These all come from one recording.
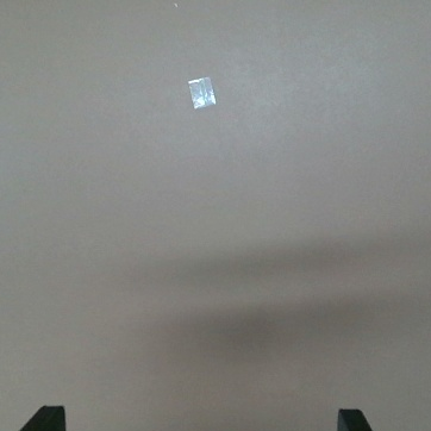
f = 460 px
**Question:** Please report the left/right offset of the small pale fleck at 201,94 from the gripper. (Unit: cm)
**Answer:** left: 2.3

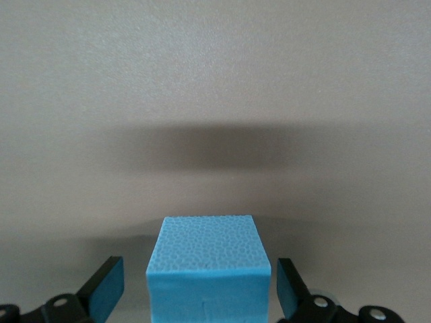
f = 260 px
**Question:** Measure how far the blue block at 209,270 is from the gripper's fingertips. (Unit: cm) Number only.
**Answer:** 4.1

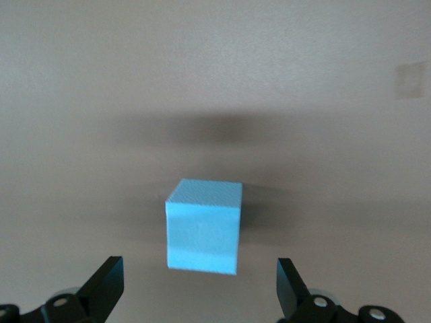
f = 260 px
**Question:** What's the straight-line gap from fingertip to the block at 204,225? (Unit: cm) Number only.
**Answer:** 4.2

